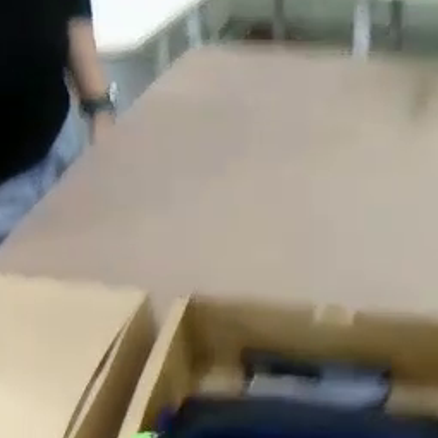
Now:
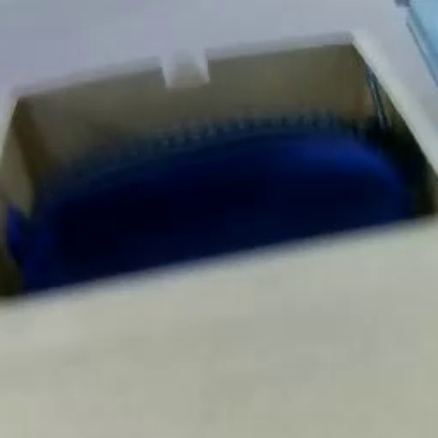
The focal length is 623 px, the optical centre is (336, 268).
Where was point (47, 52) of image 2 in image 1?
[237, 177]
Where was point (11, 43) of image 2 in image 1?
[206, 157]
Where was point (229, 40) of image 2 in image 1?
[391, 206]
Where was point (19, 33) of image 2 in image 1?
[215, 148]
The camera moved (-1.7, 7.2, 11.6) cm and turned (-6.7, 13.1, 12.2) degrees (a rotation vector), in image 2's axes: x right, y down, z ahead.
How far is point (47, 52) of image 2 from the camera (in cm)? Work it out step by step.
Same point in image 1: (237, 177)
Lens distortion: too large to triangulate
Depth by eye ≈ 56.0 cm
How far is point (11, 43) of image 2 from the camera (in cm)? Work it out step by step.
Same point in image 1: (206, 157)
Lens distortion: too large to triangulate
Depth by eye ≈ 58.4 cm
